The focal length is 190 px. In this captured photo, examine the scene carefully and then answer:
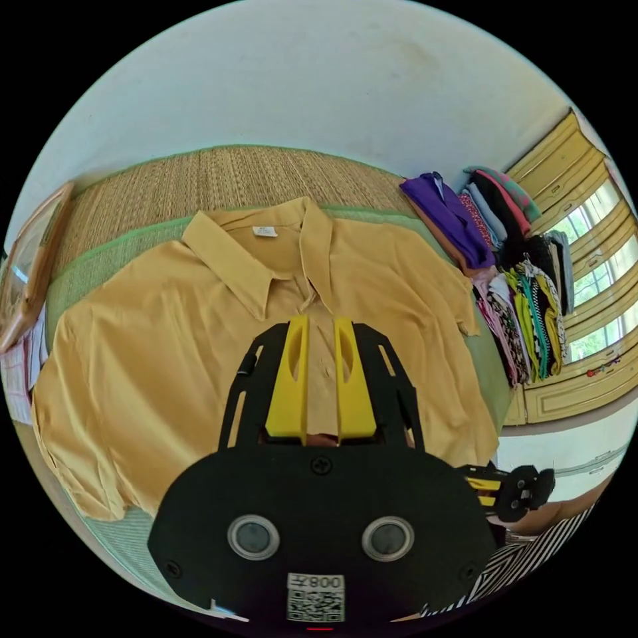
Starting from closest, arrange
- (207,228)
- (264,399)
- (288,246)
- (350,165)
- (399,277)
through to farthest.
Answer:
1. (264,399)
2. (207,228)
3. (288,246)
4. (399,277)
5. (350,165)

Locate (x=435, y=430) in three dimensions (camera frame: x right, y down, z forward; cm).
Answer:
(20.7, 19.1, 27.0)

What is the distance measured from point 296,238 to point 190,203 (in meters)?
0.209

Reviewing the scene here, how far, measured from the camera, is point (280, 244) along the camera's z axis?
26.9cm

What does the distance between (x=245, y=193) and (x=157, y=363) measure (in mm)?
320

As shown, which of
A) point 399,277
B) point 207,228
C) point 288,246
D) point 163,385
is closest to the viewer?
point 163,385

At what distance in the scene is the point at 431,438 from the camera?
0.262 meters

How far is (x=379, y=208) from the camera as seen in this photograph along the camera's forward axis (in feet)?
1.402

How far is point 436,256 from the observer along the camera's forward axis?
40.8cm

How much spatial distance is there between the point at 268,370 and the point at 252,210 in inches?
11.72

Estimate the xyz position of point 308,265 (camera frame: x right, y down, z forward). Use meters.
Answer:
(-0.018, -0.087, 0.266)

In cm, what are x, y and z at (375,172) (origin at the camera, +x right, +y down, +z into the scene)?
(19.4, -54.2, 51.9)

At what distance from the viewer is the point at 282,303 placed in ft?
0.801

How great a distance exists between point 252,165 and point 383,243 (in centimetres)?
34.5

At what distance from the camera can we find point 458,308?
382 mm

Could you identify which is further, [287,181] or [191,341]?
[287,181]

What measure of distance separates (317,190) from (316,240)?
0.628 feet

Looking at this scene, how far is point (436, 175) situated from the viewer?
0.464m

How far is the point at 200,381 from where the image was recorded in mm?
181

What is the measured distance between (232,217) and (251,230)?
4.1 cm

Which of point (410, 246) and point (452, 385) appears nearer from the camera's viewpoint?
point (452, 385)

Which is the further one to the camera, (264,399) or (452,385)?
(452,385)

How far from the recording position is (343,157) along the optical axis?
47.2cm
